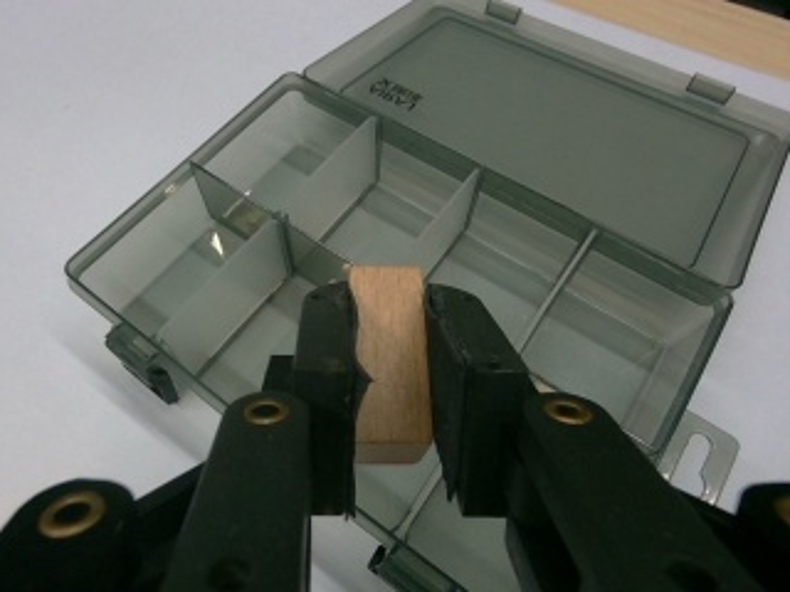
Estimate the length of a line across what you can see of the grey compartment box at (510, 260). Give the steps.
True size ≈ 20.0 cm
Endpoints: (199, 148), (717, 335)
Size in the image = √((717 - 199)² + (335 - 148)²) = 551 px
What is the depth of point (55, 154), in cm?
27.5
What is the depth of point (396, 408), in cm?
9.0
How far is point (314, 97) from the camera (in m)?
0.237
